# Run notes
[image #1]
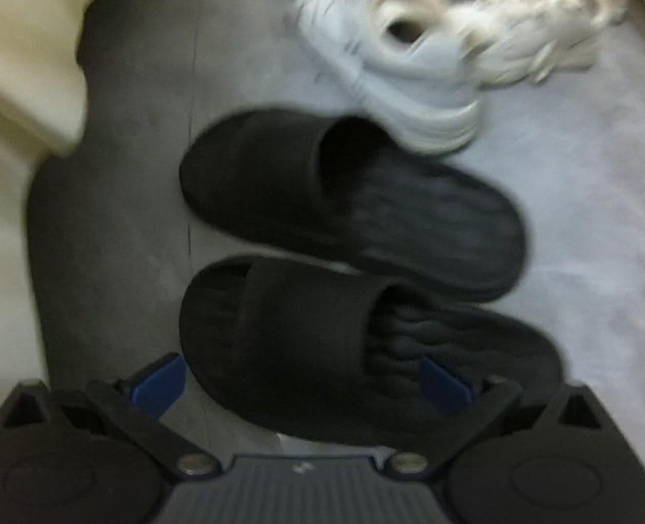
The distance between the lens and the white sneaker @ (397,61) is 24 cm.
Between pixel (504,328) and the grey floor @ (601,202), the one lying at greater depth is the grey floor @ (601,202).
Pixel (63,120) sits 15 cm from the camera.
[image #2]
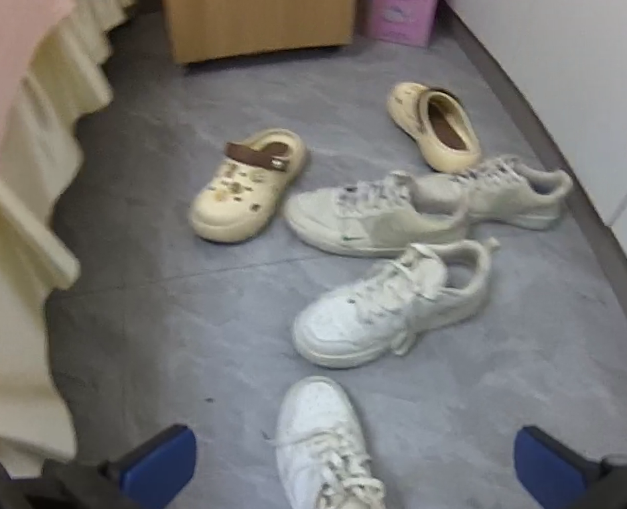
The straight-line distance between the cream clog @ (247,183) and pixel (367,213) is 19 cm.
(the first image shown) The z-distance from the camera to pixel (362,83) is 29 cm.
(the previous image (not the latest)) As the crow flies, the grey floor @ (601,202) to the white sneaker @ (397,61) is 25 cm.
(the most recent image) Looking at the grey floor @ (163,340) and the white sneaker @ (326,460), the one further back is the grey floor.
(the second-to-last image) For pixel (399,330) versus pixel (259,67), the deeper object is pixel (259,67).
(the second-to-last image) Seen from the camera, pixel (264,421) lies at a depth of 23 cm.
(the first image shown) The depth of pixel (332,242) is 24 cm.
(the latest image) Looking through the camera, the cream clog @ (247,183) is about 75 cm away.
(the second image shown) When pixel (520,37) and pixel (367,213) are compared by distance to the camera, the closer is pixel (367,213).
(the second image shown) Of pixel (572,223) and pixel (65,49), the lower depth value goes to pixel (65,49).
